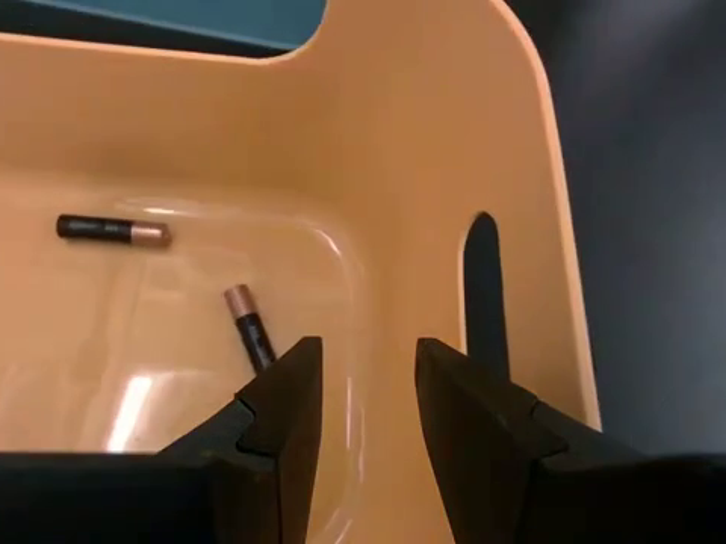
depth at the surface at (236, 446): 6 centimeters
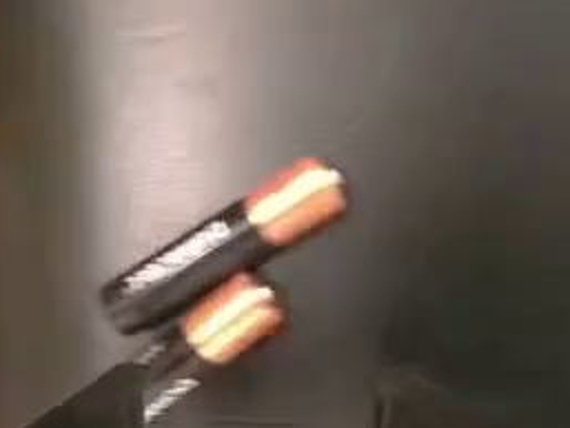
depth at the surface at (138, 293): 13 centimeters
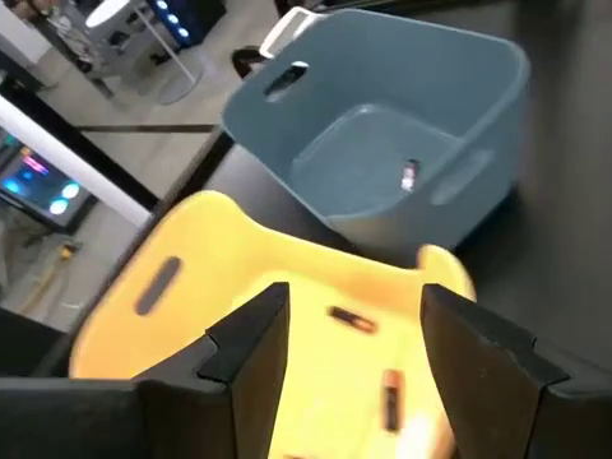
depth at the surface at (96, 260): 232 centimeters
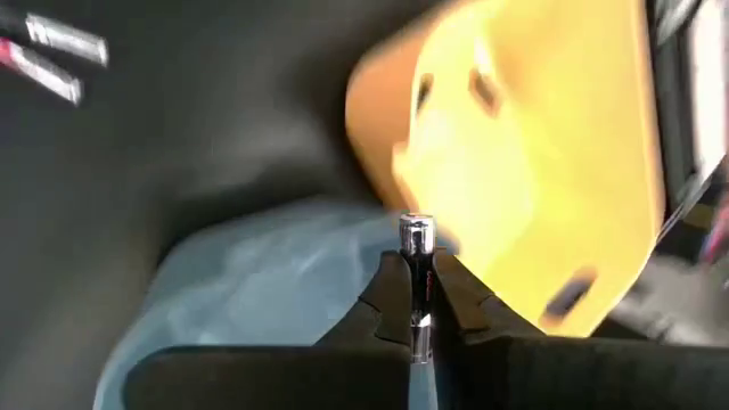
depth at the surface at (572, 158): 33 centimeters
